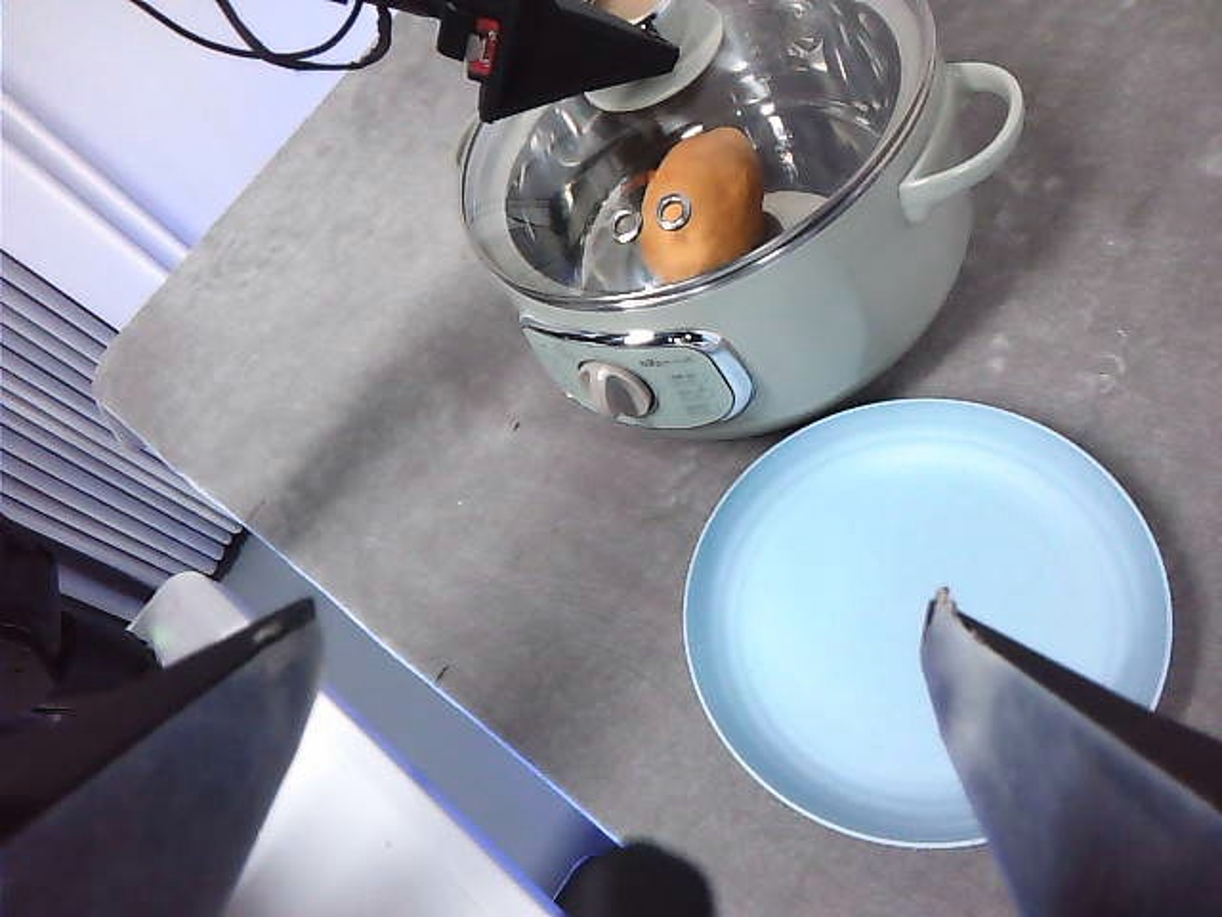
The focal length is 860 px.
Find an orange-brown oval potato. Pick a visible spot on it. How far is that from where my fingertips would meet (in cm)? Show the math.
Where the fingertips would meet: pixel (625, 622), depth ≈ 13.4 cm
Orange-brown oval potato: pixel (699, 199), depth ≈ 42.7 cm
Ahead = object depth - fingertip depth = 42.7 - 13.4 = 29.3 cm
Right of the fingertips ≈ 3.6 cm
Down from the fingertips ≈ -15.3 cm
Distance = √(ahead² + right² + down²) = √(29.3² + 3.6² + (-15.3)²) = 33.2 cm
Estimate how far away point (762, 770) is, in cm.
37.3
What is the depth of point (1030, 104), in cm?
50.4
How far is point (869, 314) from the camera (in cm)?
39.2
